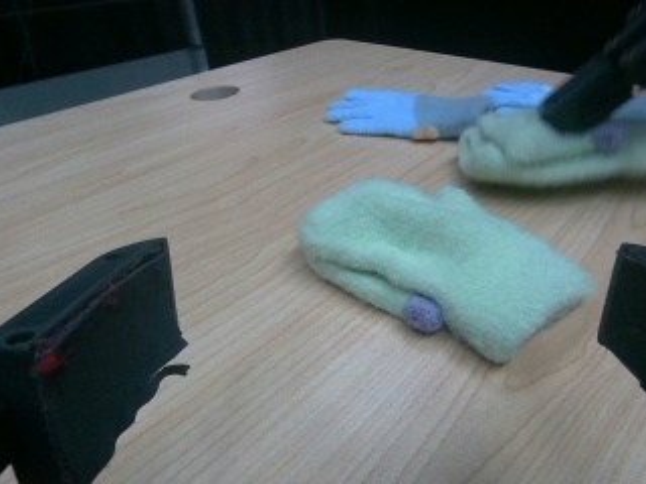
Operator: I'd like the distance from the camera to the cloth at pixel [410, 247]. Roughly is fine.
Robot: About 18 centimetres.
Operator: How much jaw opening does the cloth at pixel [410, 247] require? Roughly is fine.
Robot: About 11 centimetres.
